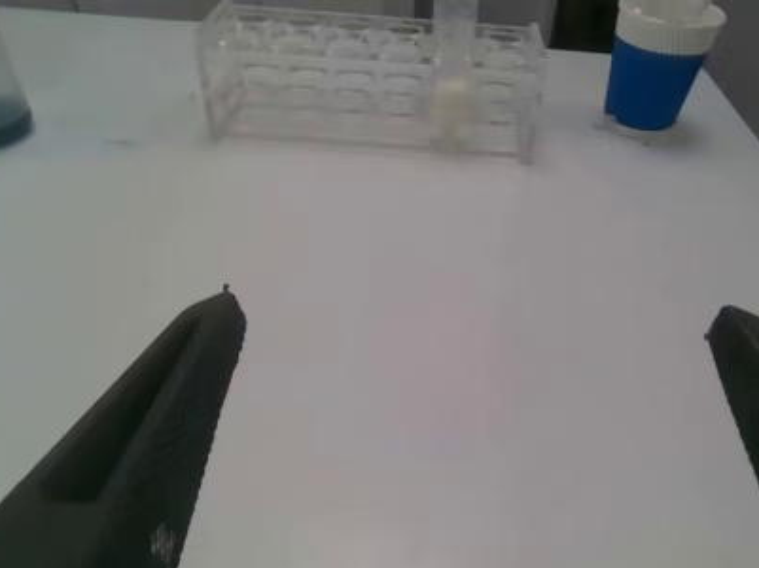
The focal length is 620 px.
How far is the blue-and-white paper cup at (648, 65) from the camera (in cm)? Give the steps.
Real size ~ 6.4 cm
Edge pixels: (612, 59), (697, 73)
Apparent size = sqrt((697 - 612)**2 + (73 - 59)**2) = 86 px
Depth = focal length * real size / apparent size = 620 * 6.4 / 86 = 46.1 cm
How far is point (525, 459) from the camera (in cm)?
26.7
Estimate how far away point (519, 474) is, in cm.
26.1
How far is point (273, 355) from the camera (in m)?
0.301
